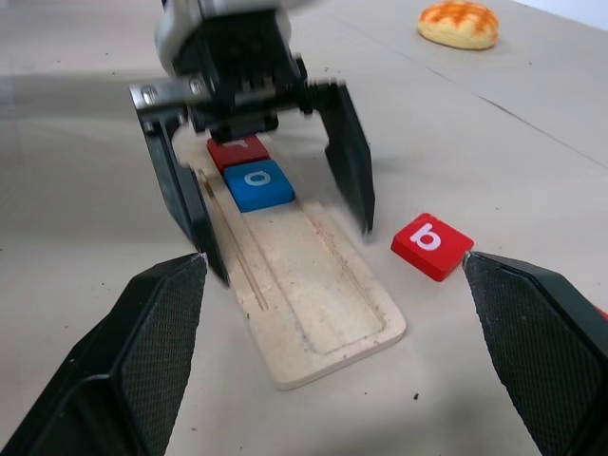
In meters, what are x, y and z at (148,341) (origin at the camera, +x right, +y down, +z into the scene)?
(-0.026, 0.020, 0.066)

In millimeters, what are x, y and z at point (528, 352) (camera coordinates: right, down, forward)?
(46, 25, 74)

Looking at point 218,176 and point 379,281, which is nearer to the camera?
point 379,281

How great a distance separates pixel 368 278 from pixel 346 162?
0.194 feet

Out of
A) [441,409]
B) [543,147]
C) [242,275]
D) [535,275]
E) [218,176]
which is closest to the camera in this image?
[535,275]

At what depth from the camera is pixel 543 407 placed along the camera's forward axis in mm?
70

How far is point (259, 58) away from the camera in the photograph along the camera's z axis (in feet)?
0.504

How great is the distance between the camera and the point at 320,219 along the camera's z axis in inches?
7.84

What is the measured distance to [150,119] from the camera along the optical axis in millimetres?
150

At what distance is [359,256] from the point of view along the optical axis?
18.1 cm

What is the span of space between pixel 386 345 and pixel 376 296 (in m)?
0.023

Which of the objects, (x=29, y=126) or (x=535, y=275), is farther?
(x=29, y=126)

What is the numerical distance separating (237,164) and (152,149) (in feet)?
0.223

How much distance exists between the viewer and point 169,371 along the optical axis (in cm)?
7.5

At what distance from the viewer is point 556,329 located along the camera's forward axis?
67 millimetres

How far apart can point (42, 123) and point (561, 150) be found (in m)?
0.368

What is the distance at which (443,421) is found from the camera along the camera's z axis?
0.420 feet
